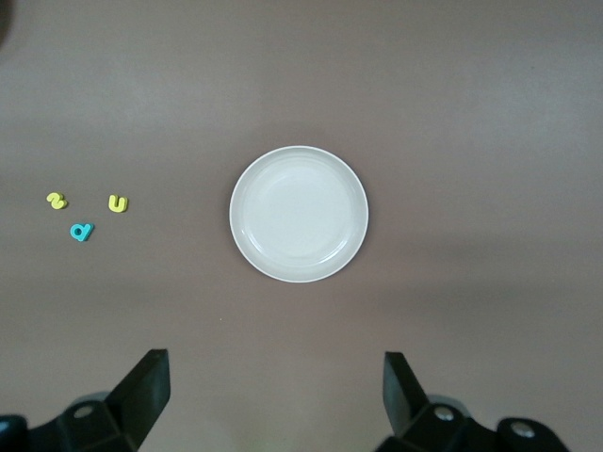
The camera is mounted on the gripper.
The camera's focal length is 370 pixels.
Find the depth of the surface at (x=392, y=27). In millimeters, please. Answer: ~495 millimeters.
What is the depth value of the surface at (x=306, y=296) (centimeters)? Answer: ~57 centimeters.
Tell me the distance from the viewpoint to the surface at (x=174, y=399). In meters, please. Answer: ~0.61 meters.
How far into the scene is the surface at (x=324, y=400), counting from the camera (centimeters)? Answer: ~61 centimeters.
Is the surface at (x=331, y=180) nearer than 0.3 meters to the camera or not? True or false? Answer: False.
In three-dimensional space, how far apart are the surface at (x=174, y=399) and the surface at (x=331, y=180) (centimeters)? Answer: ~45 centimeters.
